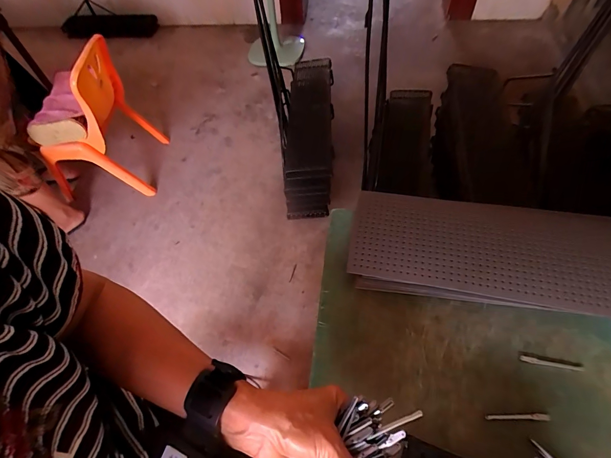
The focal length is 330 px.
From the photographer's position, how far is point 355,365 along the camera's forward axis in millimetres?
403

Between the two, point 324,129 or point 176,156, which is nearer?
point 324,129

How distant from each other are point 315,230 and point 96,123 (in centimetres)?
78.5

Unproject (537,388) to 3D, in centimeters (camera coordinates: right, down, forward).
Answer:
(26.4, 18.2, 37.8)

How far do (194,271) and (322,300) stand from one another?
31.27 inches

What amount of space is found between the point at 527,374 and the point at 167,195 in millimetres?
1340

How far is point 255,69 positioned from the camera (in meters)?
1.669

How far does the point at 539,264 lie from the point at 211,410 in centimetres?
41.2

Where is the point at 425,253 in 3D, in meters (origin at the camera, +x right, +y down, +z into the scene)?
(0.158, 0.033, 0.439)

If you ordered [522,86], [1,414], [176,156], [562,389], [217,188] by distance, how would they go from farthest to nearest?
[176,156], [217,188], [522,86], [562,389], [1,414]

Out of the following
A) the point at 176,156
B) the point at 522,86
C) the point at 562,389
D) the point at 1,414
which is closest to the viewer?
the point at 1,414

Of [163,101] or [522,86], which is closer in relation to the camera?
[522,86]

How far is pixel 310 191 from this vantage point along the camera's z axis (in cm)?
106.9

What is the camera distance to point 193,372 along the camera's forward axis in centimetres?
29.0

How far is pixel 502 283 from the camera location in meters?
0.413

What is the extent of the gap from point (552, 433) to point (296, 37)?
1993mm

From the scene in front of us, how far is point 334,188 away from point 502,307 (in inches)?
30.52

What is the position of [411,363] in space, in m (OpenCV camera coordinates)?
(0.127, 0.162, 0.398)

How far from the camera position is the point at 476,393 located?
381 mm

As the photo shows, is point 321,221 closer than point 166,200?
Yes

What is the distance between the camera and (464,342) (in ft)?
1.351

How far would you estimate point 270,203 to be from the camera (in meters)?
1.294

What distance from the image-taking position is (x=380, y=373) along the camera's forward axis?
1.299 ft
